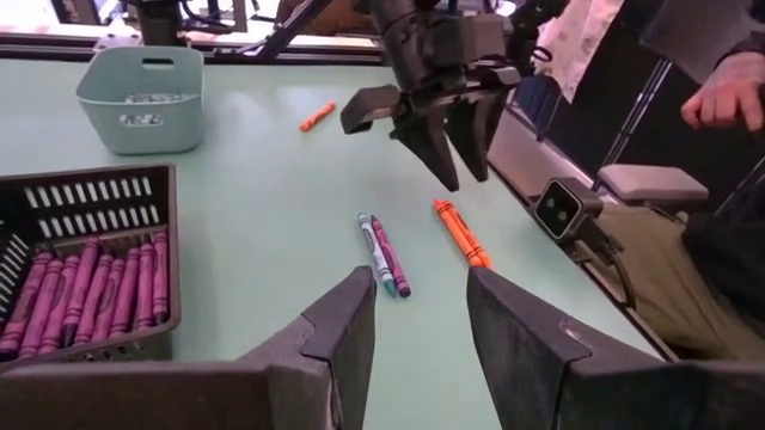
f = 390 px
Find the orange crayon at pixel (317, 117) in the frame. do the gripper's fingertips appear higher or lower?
Lower.
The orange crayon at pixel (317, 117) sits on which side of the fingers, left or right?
Left.
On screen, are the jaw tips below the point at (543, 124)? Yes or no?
Yes.
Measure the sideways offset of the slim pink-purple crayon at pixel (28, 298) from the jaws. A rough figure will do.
Left: 226 mm.
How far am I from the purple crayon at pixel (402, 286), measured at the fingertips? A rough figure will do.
About 197 mm.
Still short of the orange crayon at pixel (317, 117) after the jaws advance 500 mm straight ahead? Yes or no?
No.
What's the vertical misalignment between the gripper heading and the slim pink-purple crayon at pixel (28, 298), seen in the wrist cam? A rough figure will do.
Down: 68 mm.
